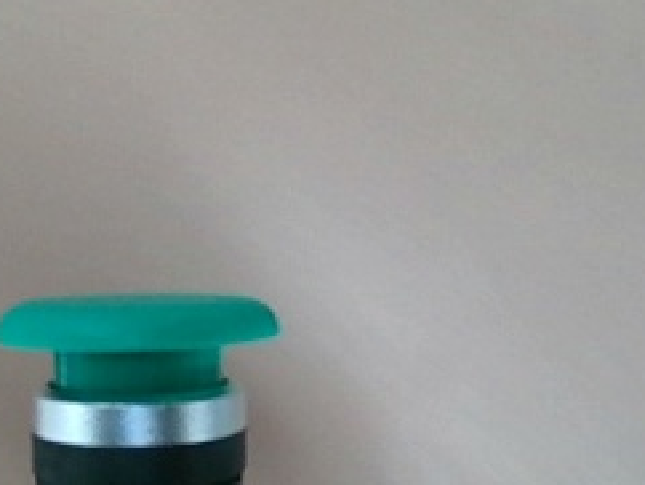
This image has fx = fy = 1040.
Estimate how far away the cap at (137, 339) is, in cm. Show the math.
Actual span ≈ 1.3 cm
Endpoints: (137, 294), (137, 401)
Apparent span = 401 − 294 = 107 px
Depth = focal length × actual span / apparent span = 1040 × 1.3 / 107 = 12.6 cm
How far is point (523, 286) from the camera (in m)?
0.347
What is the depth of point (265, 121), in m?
0.354
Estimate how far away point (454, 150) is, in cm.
34.9
